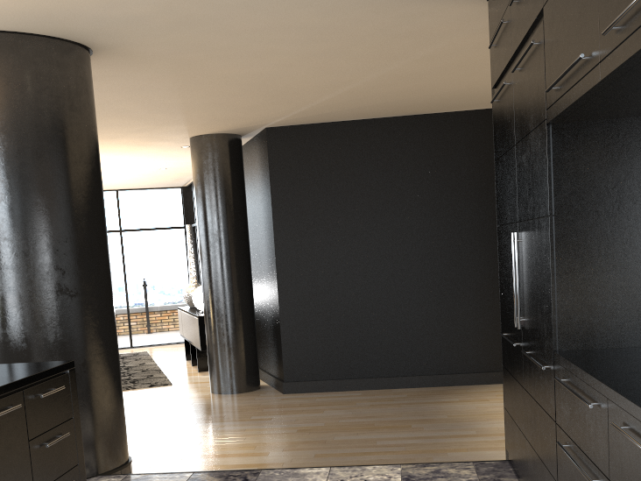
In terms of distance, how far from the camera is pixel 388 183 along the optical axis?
25.9 ft

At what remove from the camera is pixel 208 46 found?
4.90 m

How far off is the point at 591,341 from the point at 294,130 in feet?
18.1

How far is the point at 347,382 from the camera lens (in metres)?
7.89

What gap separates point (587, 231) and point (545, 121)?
42cm

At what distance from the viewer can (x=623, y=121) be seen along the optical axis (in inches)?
110

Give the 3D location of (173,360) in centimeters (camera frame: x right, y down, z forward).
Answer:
(-217, 177, 1131)

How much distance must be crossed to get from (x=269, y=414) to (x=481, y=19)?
3885 millimetres

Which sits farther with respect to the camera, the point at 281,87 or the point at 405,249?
the point at 405,249

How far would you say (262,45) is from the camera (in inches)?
196

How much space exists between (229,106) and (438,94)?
1.80 m

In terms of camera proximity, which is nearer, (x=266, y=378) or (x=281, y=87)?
(x=281, y=87)

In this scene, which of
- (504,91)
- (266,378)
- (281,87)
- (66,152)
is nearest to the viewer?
(504,91)

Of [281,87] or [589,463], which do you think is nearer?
[589,463]

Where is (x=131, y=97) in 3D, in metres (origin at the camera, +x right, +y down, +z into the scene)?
(-1.47, -1.10, 6.19)

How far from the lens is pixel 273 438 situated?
237 inches

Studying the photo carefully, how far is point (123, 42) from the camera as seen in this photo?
468 centimetres

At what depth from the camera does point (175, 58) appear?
5.11m

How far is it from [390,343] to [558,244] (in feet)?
16.9

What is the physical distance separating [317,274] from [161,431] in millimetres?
2342

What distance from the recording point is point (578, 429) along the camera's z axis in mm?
2460

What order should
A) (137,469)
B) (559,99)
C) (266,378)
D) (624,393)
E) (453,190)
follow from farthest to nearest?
(266,378)
(453,190)
(137,469)
(559,99)
(624,393)

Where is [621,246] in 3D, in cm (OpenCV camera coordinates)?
(108, 2, 280)
